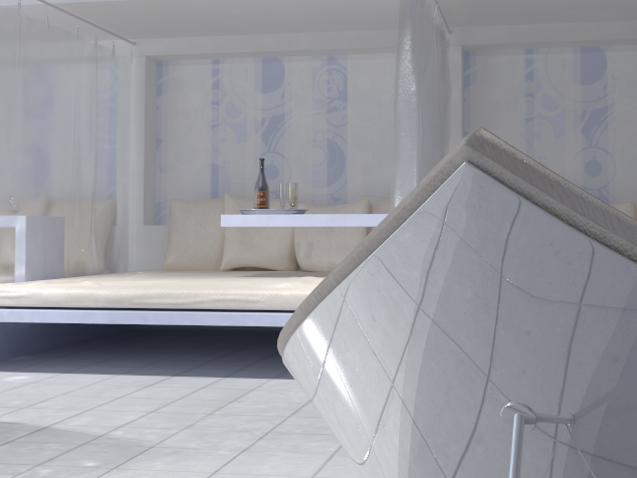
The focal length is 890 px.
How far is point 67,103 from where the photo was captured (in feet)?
17.8

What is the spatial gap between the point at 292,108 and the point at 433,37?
1.87 metres

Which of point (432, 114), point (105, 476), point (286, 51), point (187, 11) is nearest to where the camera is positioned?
point (105, 476)

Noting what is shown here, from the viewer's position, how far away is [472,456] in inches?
39.7

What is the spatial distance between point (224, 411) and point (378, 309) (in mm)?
2480

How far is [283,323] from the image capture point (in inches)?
155

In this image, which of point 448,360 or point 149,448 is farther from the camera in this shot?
point 149,448

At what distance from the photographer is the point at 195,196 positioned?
252 inches

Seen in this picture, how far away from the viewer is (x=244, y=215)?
4.81m

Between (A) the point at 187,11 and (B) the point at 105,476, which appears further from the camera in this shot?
(A) the point at 187,11

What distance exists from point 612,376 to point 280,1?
4.59 meters

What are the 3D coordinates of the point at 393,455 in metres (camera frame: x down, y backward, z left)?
(0.26, -1.10, -0.09)

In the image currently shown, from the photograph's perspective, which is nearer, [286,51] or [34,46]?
[34,46]

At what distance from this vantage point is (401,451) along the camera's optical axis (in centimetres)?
109

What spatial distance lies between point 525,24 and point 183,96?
8.08 ft

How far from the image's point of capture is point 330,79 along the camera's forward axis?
20.2 feet

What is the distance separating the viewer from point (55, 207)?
5323 millimetres

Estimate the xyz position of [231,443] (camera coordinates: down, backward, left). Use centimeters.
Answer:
(63, -285, 27)

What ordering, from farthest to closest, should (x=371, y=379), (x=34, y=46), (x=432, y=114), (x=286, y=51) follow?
(x=286, y=51) > (x=34, y=46) > (x=432, y=114) > (x=371, y=379)

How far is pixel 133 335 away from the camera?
5.79m

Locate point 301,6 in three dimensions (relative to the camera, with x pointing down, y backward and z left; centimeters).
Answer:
(-139, -527, 10)

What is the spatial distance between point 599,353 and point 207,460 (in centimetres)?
195

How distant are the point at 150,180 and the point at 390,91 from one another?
180cm
